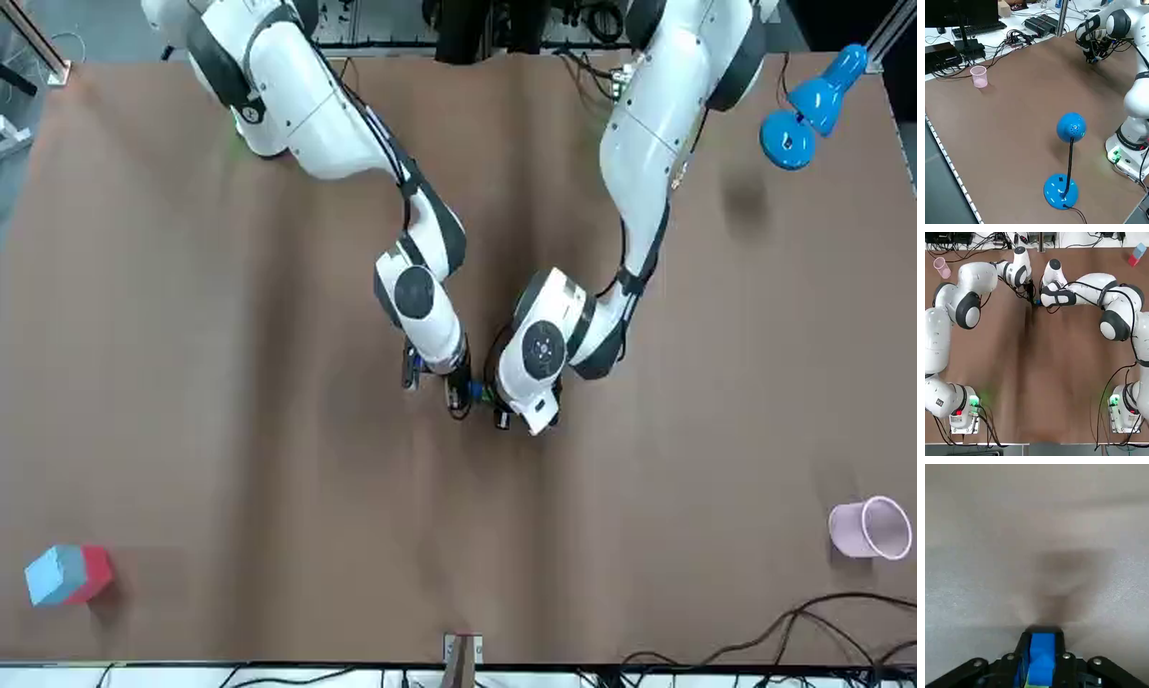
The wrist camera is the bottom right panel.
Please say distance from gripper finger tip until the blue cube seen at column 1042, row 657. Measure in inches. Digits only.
1.3
